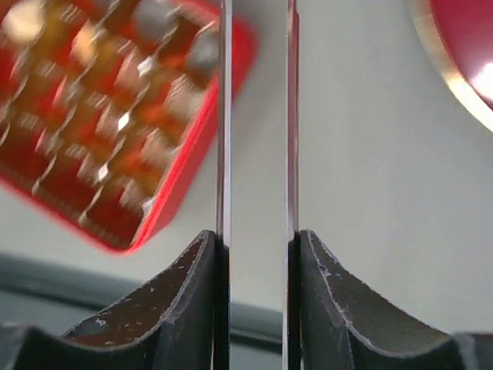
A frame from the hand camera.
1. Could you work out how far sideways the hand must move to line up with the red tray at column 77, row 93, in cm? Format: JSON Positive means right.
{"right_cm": -14.3}
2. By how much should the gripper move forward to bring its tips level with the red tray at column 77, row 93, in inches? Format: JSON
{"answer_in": 7.4}
